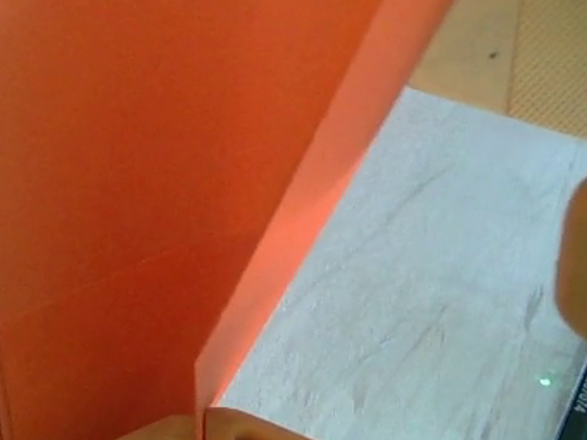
Is pixel 137,361 farther from the camera than pixel 584,371, or is it the other way around? pixel 584,371
Is pixel 63,92 nearer to the camera than pixel 444,377, or the other way round? pixel 63,92
Give me the range from the camera to the paper @ 168,45. about 3.5 inches
